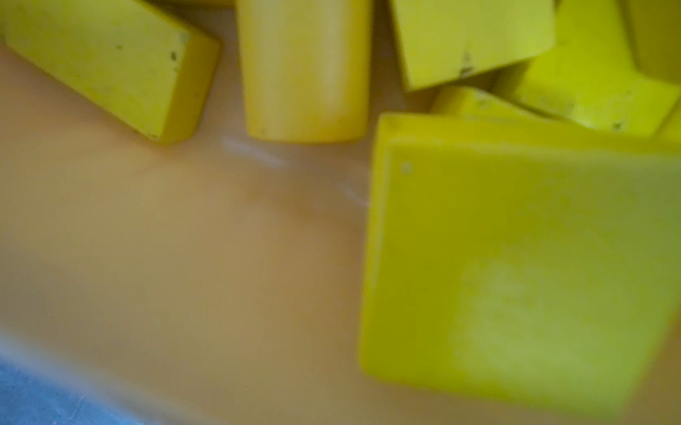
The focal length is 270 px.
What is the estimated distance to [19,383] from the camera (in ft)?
0.519

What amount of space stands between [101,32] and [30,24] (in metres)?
0.020

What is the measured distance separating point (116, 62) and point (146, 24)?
0.013m

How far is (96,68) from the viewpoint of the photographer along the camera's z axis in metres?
0.067

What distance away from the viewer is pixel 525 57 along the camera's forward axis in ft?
0.166

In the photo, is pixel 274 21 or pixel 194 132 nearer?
pixel 274 21

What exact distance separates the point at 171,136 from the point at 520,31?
0.086 m

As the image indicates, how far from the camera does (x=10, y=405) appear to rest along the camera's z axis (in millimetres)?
168

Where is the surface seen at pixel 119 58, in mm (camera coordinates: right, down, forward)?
(-58, -37, 65)

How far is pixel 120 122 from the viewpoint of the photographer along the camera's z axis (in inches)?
2.97

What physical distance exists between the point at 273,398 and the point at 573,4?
0.282 ft

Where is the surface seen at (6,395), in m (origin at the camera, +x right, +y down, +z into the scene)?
(-0.207, 0.105, 0.164)

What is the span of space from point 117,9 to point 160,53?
0.043ft

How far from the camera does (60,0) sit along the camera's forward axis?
61 mm

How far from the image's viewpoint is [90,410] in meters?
0.157

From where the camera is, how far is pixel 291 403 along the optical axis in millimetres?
47

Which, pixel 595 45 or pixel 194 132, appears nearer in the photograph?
pixel 595 45

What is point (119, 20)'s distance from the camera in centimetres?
6.2

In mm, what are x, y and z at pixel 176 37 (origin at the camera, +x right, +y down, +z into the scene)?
(-40, -40, 62)

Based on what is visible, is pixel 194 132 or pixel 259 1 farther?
pixel 194 132
